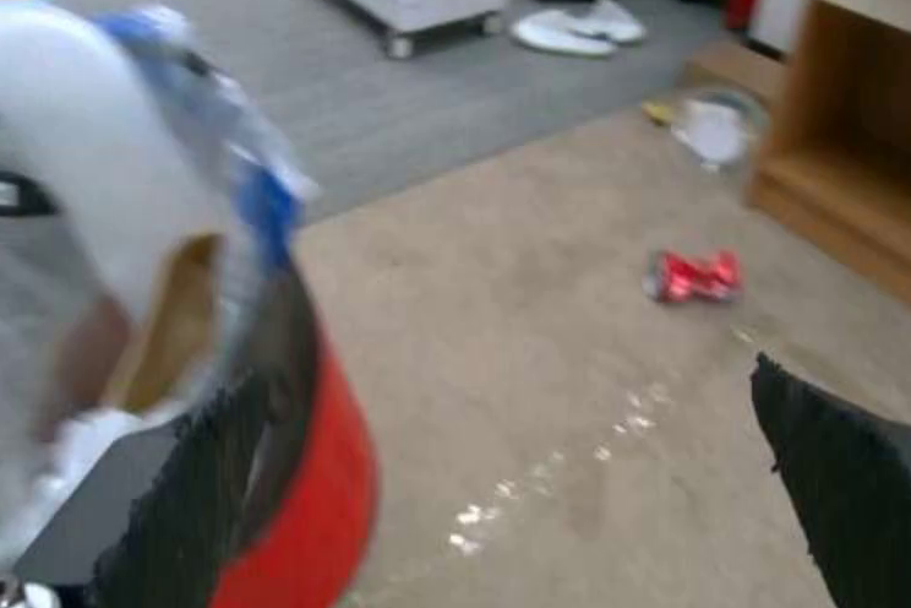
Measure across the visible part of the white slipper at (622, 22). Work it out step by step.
Physical size ≈ 16.2 cm
Opposite edges: (584, 15), (644, 27)
Size in the image = √((644 - 584)² + (27 - 15)²) = 61 px
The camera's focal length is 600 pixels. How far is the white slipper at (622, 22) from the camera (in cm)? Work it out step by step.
Distance = focal length · physical size / size in the image = 600 · 16.2 / 61 = 159.3 cm
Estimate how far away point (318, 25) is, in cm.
157.8
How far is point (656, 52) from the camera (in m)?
1.575
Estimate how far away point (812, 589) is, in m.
0.623
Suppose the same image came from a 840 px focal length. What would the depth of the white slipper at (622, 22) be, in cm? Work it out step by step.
Distance = focal length · physical size / size in the image = 840 · 16.2 / 61 = 223.1 cm
